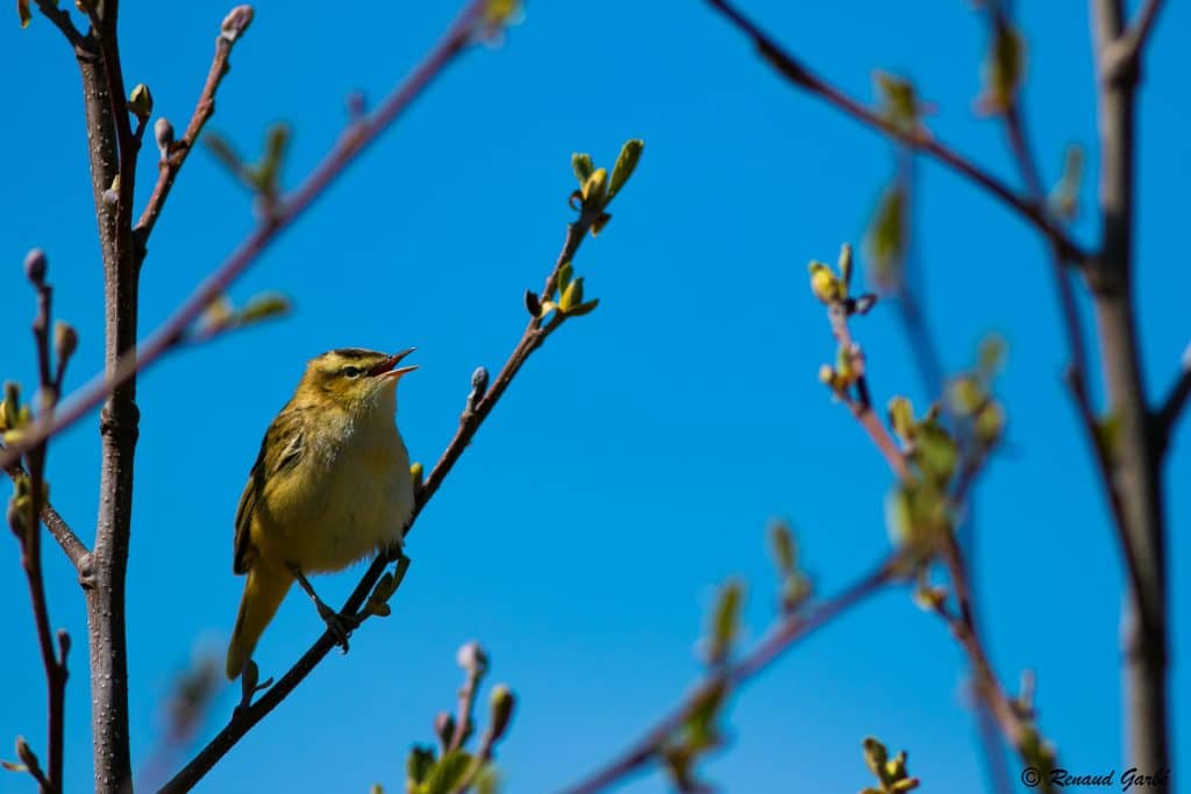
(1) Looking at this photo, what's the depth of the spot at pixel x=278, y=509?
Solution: The spot at pixel x=278, y=509 sits about 0.60m away.
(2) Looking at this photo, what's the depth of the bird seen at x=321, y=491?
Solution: The bird seen at x=321, y=491 sits about 0.59m away.
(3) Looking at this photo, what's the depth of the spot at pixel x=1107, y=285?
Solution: The spot at pixel x=1107, y=285 sits about 0.29m away.
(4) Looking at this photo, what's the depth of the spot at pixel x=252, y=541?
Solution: The spot at pixel x=252, y=541 sits about 0.60m away.
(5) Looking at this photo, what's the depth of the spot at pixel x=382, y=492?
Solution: The spot at pixel x=382, y=492 sits about 0.59m away.
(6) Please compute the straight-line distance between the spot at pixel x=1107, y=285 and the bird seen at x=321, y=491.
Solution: 0.34m
